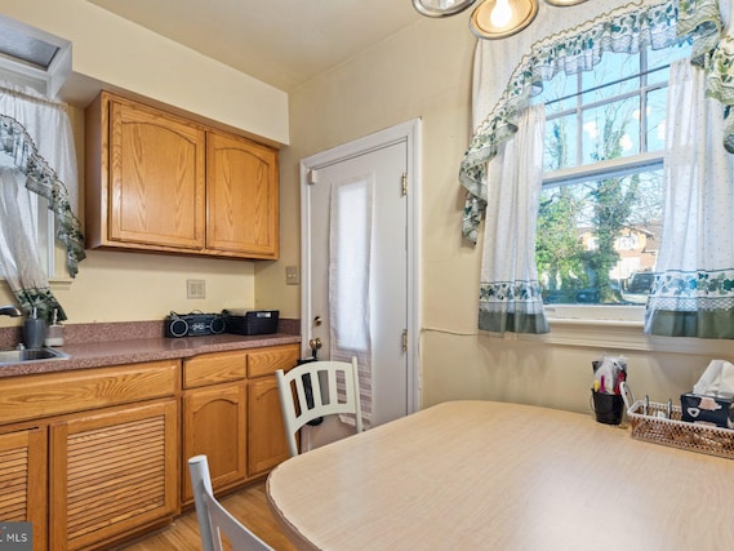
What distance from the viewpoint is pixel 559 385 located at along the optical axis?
1.59 metres

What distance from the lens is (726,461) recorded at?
3.45 ft

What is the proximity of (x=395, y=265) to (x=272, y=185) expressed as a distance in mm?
1211

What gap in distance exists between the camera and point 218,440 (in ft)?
7.12

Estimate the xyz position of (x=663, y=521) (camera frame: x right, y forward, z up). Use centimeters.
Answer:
(55, 76, -46)

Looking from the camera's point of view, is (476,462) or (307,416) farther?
(307,416)

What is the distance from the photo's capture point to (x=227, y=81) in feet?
8.14

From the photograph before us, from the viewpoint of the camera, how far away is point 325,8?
78.3 inches

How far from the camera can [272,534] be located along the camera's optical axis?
190 cm

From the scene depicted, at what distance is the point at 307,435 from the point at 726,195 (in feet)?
7.80

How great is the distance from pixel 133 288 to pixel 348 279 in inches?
51.8

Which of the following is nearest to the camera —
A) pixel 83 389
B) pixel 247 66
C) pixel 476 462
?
pixel 476 462

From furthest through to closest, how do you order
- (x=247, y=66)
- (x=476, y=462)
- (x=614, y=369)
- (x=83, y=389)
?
(x=247, y=66) → (x=83, y=389) → (x=614, y=369) → (x=476, y=462)

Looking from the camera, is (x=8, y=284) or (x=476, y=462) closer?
(x=476, y=462)

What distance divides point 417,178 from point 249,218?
1.21m

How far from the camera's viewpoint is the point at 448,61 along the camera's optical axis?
198 cm

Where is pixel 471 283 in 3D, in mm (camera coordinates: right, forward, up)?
(475, 1866, -35)

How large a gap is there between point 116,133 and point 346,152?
4.03 feet

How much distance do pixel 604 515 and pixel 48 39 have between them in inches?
106

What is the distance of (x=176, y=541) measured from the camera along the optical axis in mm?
1841

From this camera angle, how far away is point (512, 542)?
688mm

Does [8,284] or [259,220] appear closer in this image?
[8,284]

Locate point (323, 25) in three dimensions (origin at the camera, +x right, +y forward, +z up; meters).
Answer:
(-0.23, 2.12, 1.31)
